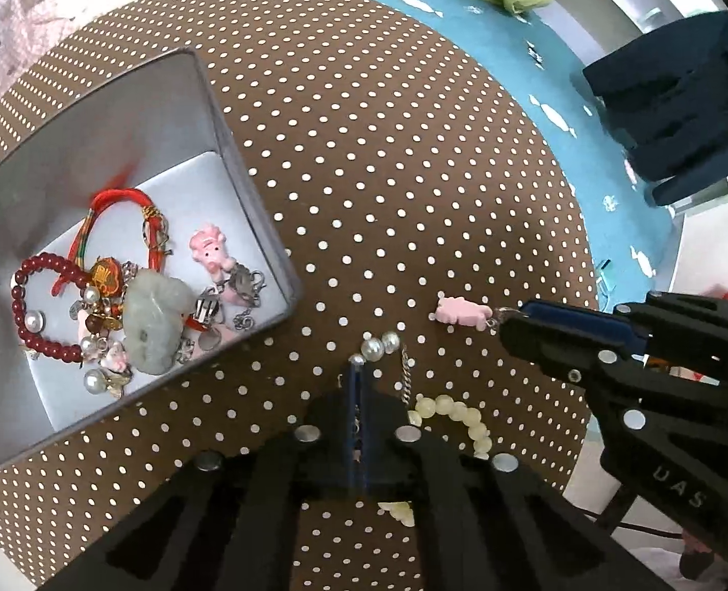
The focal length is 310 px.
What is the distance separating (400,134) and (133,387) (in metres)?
0.167

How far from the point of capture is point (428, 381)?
12.8cm

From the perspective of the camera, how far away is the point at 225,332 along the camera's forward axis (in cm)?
11.0

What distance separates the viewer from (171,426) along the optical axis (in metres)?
0.098

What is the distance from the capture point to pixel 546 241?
0.157m

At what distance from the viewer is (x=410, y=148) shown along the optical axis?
0.140 metres

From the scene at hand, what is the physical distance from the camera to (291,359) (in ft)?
0.379

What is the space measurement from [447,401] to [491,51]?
2.940 feet

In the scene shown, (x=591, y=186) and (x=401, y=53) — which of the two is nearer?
(x=401, y=53)

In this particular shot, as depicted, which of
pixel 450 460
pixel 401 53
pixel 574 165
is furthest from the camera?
pixel 574 165

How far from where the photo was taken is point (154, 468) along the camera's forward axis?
0.092 m

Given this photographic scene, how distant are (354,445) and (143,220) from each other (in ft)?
0.389

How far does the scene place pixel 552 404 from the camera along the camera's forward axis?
0.146 meters

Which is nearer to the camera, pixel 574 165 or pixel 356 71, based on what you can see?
pixel 356 71

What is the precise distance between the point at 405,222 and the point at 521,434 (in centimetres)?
12.3

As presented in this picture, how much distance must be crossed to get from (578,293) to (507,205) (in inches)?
2.88

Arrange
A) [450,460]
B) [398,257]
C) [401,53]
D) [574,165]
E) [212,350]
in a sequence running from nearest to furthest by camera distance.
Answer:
[450,460]
[212,350]
[398,257]
[401,53]
[574,165]

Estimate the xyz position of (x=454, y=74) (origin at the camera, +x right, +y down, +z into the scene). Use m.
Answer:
(0.061, -0.146, 0.162)

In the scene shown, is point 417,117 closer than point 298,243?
No

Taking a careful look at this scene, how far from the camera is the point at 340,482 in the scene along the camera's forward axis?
0.062 m

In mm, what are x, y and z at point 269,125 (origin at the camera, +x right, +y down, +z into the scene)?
(-43, -78, 123)

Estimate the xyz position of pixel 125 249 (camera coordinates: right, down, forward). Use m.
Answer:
(-0.099, -0.019, 0.102)

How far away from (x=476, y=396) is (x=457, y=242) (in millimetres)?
72
